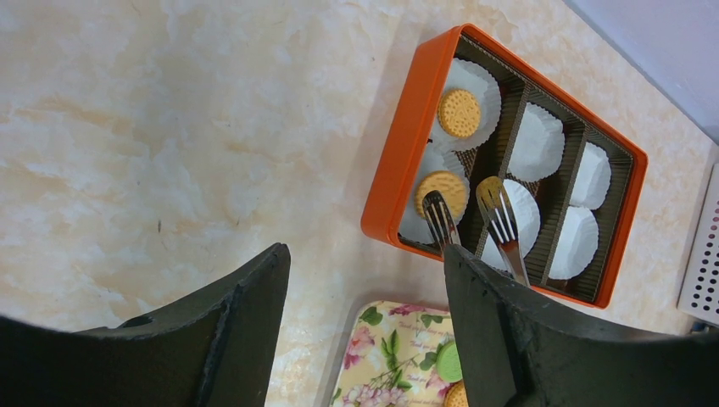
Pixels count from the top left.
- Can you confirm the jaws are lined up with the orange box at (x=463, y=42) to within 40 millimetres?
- No.
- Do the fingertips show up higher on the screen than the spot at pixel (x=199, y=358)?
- Yes.
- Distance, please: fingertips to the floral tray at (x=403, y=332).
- About 252 millimetres straight-line.
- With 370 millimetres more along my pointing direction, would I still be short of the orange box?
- No.
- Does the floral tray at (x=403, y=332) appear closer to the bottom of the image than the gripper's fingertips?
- Yes.
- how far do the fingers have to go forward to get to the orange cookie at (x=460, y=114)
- Around 223 millimetres forward.
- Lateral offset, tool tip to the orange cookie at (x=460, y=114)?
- 95 millimetres right, approximately.
